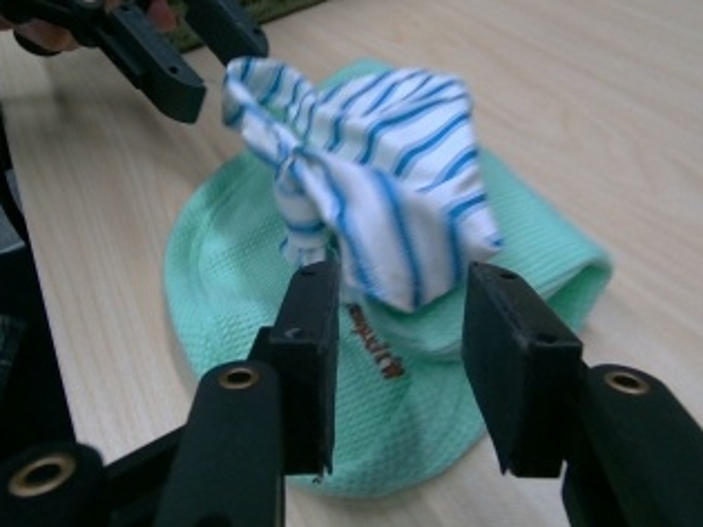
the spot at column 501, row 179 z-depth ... 174 mm
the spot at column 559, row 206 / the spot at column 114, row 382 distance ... 184 mm
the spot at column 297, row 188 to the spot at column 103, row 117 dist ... 210 mm
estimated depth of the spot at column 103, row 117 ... 295 mm
